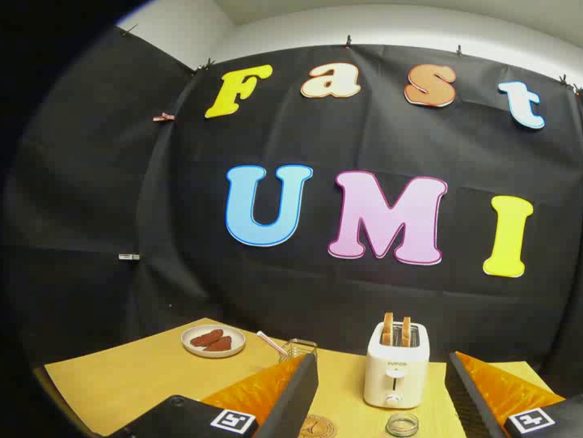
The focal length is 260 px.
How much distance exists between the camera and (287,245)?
2.841ft

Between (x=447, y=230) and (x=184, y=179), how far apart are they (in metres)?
1.07

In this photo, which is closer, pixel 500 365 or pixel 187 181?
pixel 500 365

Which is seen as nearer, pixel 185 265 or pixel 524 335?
pixel 524 335

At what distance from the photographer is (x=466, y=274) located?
644 mm

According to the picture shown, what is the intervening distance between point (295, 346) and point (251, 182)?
0.64 meters

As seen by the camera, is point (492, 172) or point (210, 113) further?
point (210, 113)

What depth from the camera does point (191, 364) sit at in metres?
0.59

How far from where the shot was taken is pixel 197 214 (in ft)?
3.44

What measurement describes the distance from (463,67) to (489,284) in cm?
97.1

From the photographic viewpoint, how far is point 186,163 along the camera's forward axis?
112.6 cm

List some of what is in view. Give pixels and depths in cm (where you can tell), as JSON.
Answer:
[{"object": "small plate", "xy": [213, 342], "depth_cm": 70.1}, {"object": "wooden table", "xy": [127, 388]}, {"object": "clear glass cup", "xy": [299, 347]}, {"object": "round brown coaster", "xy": [317, 428], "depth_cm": 31.7}, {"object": "white toaster", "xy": [395, 375], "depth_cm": 36.2}]

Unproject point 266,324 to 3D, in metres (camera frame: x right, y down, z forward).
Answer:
(-0.111, 0.413, 0.876)

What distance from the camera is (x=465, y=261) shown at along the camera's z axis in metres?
0.65

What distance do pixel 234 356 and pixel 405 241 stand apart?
638 mm

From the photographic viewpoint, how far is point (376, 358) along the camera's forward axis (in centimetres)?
39.6

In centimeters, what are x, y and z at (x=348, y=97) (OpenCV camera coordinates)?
(16.9, -51.8, 87.6)

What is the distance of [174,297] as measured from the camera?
1078 millimetres
